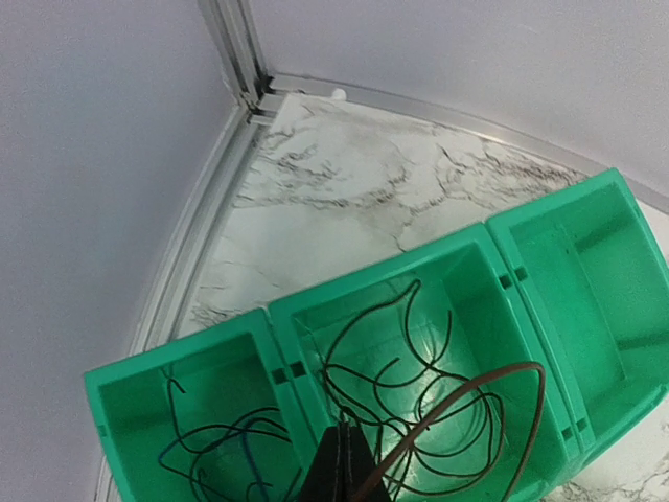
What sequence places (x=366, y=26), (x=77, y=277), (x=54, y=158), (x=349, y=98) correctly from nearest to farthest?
(x=54, y=158), (x=77, y=277), (x=366, y=26), (x=349, y=98)

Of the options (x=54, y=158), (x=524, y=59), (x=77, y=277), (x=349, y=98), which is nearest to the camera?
(x=54, y=158)

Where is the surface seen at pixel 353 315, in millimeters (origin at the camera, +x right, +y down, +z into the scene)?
(9, 38, 236)

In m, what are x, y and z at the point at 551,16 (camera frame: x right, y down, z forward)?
(0.151, -0.173, 0.180)

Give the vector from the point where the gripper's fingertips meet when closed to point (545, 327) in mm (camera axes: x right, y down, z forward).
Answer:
(103, -18, 65)

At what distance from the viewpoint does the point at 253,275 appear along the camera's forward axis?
0.840 ft

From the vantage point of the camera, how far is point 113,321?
9.97 inches

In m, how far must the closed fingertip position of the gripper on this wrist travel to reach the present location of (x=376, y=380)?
0.139

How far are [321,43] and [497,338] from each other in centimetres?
28.4

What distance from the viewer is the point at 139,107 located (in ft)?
0.725

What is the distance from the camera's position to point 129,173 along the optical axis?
234 mm

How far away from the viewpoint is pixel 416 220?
26.3 centimetres

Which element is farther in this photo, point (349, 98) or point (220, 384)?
point (349, 98)

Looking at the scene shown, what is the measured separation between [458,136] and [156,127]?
25.6 centimetres

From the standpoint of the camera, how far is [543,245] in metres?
0.250

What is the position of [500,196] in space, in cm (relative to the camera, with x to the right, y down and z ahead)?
(13.1, -5.1, 26.7)

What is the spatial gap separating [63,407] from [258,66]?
36.4cm

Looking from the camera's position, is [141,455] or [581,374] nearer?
[141,455]

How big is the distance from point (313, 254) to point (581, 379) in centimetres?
23.1

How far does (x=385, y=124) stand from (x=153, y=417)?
0.956ft

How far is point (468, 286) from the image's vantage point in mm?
200

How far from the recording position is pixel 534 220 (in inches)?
7.27

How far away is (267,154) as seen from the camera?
28.7cm

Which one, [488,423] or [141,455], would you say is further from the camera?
[488,423]

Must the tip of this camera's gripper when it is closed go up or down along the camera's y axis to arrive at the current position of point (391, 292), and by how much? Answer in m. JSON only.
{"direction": "up", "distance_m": 0.034}

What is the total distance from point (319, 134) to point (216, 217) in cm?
11.3

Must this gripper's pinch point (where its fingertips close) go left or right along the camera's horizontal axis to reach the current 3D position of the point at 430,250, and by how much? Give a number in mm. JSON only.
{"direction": "right", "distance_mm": 44}
